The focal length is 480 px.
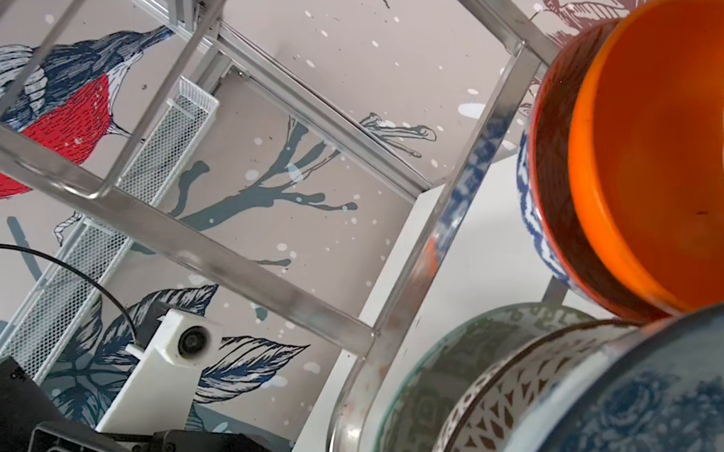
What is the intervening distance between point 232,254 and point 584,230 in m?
0.127

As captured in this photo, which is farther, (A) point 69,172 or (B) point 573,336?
(A) point 69,172

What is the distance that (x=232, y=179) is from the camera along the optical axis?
81.9 cm

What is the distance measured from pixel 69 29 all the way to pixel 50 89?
8.1cm

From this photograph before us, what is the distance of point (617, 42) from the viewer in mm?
151

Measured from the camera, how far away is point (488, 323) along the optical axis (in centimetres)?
15.5

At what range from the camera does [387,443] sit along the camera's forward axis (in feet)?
0.475

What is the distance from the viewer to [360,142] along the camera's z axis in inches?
33.45

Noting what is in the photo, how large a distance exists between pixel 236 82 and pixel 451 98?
0.366 m

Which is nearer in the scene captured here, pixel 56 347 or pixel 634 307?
pixel 634 307

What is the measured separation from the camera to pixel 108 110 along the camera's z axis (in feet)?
2.576

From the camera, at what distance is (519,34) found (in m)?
0.233

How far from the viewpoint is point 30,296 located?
71.4cm

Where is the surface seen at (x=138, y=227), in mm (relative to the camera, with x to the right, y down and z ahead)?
(-72, 2, 183)

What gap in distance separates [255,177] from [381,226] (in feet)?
0.709

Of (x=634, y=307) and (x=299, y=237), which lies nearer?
(x=634, y=307)

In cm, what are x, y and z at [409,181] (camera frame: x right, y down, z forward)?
(9.2, -7.2, 87.4)

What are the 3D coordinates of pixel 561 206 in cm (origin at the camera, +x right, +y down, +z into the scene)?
(7.2, -0.7, 16.3)

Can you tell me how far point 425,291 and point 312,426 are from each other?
560 millimetres

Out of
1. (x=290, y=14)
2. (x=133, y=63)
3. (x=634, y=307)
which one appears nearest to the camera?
(x=634, y=307)

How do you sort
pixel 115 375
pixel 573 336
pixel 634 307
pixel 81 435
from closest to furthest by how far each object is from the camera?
pixel 573 336 < pixel 634 307 < pixel 81 435 < pixel 115 375

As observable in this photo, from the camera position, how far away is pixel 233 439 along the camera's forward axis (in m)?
0.353

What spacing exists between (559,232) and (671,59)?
0.247 feet
